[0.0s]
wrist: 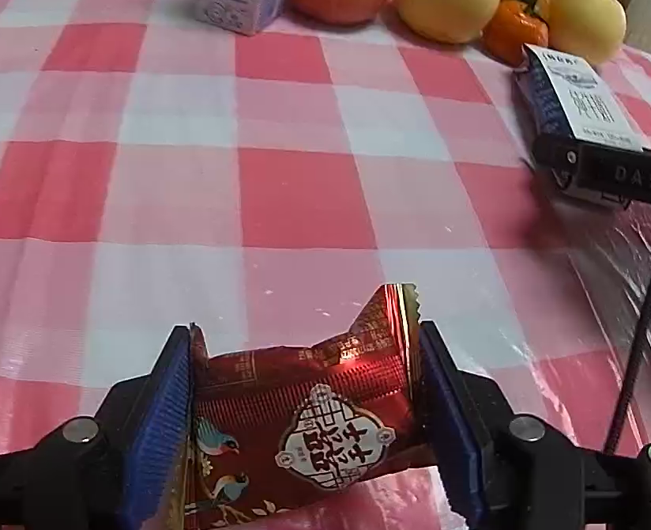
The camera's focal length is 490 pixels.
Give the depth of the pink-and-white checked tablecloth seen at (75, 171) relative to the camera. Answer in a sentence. The pink-and-white checked tablecloth seen at (75, 171) sits about 18.4 cm away.
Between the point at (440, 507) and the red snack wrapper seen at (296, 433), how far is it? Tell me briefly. approx 7.1 cm
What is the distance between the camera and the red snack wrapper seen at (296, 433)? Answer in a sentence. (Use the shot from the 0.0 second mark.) The depth is 10.6 cm.
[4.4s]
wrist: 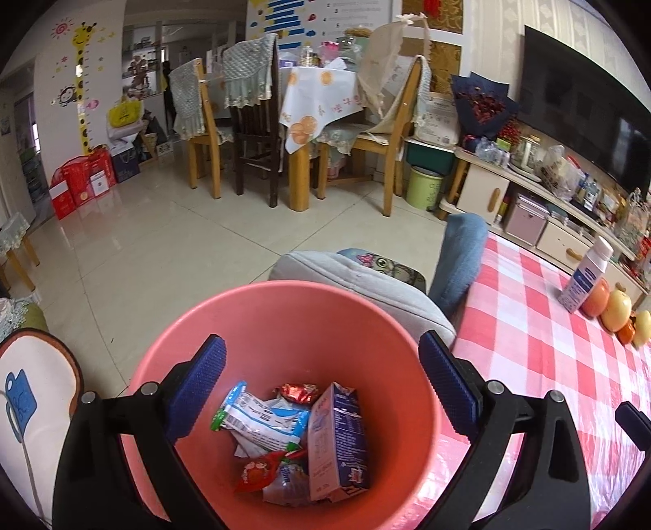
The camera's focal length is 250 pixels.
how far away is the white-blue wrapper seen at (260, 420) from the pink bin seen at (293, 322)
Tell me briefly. Estimated: 12.8 cm.
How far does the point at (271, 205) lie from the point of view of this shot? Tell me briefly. About 136.4 cm from the camera.
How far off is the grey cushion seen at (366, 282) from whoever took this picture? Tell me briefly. Looks like 27.6 cm.
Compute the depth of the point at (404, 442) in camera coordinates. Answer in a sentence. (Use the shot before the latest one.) The camera is 10.7 cm from the point at (404, 442).
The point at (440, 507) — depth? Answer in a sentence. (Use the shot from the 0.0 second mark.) The camera is 14.3 cm from the point at (440, 507).
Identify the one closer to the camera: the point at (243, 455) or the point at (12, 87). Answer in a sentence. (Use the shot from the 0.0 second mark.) The nearer one is the point at (243, 455).
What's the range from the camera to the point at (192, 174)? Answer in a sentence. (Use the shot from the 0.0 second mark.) That's 19.8 cm.
